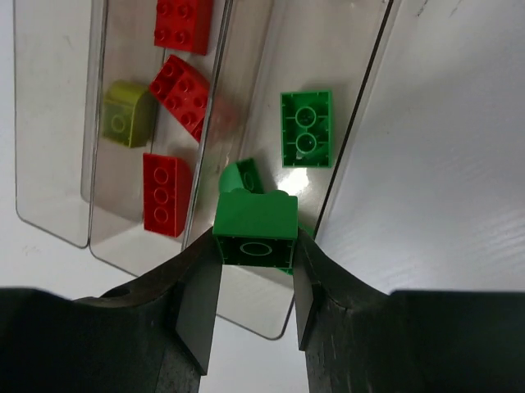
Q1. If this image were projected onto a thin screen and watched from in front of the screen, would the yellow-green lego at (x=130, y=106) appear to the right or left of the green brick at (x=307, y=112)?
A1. left

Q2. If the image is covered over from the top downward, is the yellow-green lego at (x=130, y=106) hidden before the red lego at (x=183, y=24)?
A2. no

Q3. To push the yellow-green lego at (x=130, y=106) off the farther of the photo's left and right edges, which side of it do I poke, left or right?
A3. left

